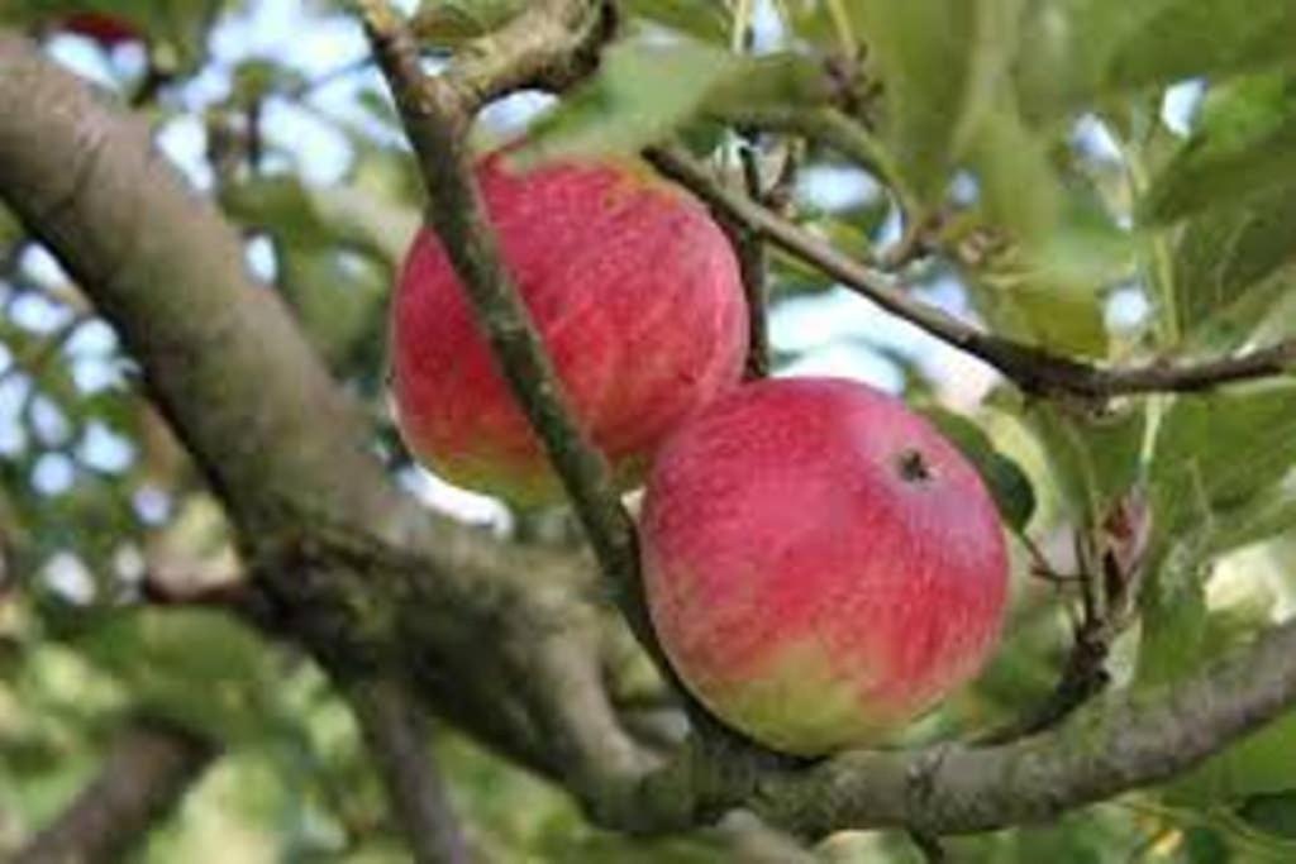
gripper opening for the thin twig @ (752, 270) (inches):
0.2
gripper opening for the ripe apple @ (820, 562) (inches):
2.8
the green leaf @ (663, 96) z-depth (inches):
27.4
